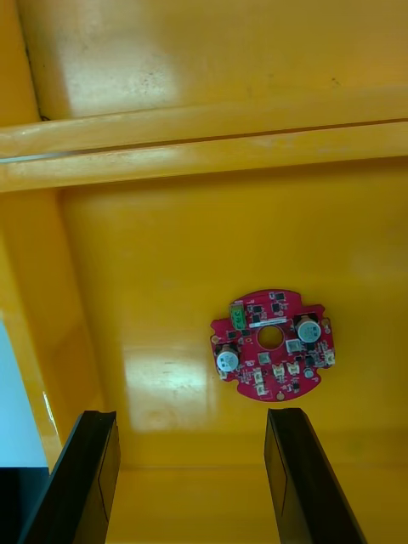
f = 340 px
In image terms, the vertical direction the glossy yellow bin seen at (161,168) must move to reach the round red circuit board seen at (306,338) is down.
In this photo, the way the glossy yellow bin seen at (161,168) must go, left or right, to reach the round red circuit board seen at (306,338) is right.
